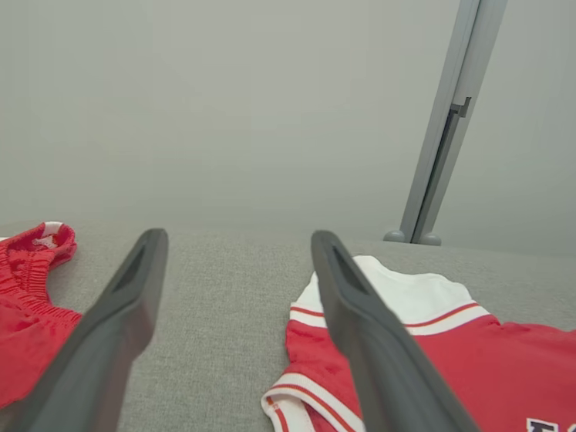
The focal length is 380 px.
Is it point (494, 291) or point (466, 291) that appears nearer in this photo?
point (466, 291)

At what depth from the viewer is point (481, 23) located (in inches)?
24.54

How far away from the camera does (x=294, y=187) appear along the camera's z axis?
2.412ft

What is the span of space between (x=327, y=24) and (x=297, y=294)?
468mm

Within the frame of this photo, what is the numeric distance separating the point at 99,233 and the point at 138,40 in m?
0.371

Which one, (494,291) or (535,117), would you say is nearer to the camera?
(494,291)

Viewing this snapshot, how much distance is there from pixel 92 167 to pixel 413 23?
0.624 metres

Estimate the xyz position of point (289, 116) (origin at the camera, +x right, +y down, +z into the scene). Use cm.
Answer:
(0.2, -17.6, 67.6)

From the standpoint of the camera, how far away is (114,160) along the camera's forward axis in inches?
27.69

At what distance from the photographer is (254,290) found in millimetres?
340

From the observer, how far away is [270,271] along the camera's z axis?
37.2 centimetres

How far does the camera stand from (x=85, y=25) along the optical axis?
1.964 feet

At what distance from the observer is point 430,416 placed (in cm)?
6.1

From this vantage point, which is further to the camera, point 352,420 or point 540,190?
point 540,190

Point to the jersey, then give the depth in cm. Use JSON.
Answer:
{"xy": [567, 381], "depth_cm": 27.6}

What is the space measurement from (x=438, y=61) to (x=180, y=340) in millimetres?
602

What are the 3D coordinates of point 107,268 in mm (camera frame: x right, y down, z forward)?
(-174, 51, 352)

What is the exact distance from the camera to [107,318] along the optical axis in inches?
2.83
